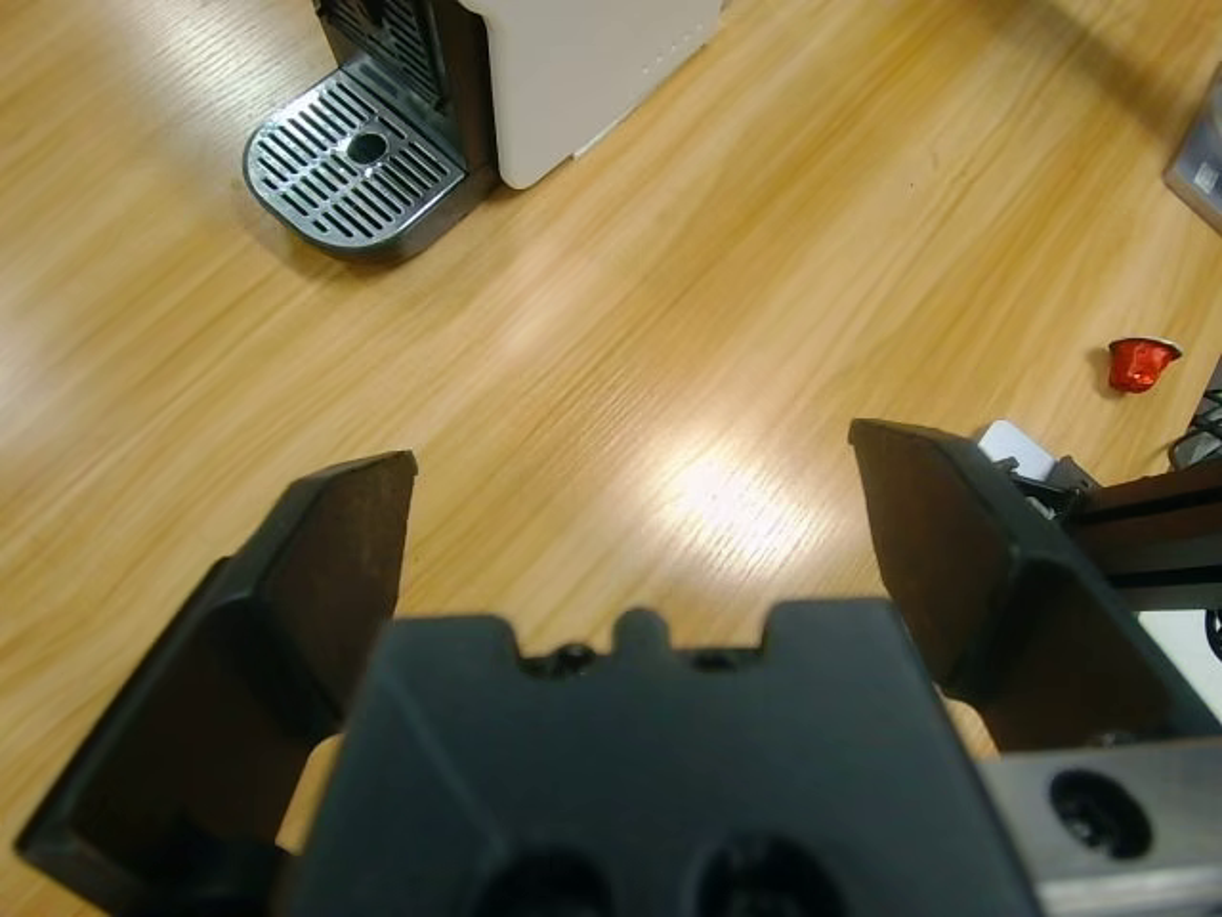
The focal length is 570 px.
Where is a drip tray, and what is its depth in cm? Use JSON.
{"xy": [337, 163], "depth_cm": 26.3}
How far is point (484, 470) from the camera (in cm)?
27.1
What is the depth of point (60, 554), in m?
0.234
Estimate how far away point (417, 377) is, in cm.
27.5
